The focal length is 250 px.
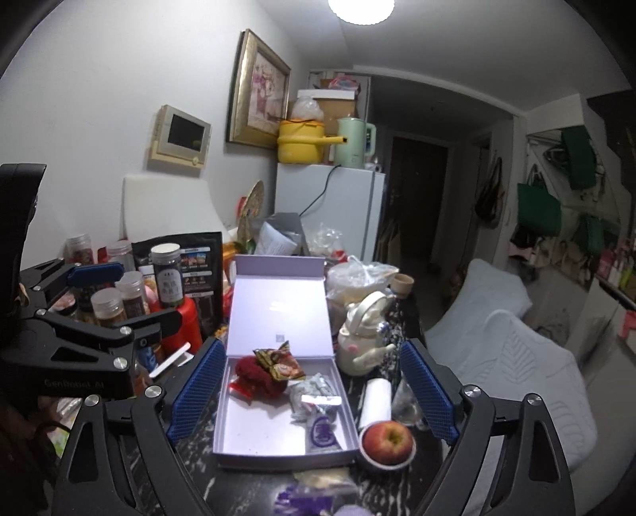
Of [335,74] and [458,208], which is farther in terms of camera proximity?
[458,208]

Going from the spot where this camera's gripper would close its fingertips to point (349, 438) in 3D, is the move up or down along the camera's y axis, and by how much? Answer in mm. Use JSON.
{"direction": "down", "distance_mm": 249}

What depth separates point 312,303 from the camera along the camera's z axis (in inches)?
22.81

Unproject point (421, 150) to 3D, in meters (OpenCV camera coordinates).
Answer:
(1.692, -1.880, 3.227)

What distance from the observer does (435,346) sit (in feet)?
2.925

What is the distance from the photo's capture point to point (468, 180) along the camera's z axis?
8.613 feet

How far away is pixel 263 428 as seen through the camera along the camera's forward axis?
0.367 m

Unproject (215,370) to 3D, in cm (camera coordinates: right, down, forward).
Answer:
(-4.7, 4.8, 10.5)

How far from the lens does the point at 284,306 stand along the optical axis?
562mm

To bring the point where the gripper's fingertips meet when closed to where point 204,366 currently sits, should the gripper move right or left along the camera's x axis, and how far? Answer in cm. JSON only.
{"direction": "left", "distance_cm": 4.9}

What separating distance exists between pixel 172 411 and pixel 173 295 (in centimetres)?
40.7

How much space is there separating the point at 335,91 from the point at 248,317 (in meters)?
1.202

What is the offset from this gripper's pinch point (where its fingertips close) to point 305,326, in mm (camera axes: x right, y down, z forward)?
(-19, 87, 404)

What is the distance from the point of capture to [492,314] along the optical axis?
0.466 meters

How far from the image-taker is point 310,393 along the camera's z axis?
1.323 feet

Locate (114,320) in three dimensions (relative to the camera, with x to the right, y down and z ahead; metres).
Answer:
(-0.323, 0.081, 0.295)

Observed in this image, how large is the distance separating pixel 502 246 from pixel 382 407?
179.1cm

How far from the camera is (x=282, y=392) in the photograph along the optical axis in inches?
16.65

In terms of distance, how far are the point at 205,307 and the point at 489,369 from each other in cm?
68.7

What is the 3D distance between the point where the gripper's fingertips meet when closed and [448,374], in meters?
0.071

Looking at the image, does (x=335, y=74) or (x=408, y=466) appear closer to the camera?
(x=408, y=466)

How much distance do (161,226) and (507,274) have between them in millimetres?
1154

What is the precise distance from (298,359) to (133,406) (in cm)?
44.3

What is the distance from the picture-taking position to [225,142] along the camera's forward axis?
785mm

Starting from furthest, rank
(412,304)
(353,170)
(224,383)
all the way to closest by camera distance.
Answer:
1. (353,170)
2. (412,304)
3. (224,383)

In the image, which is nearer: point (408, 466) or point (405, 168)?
point (408, 466)

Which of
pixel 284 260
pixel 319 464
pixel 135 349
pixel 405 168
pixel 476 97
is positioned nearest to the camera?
pixel 135 349
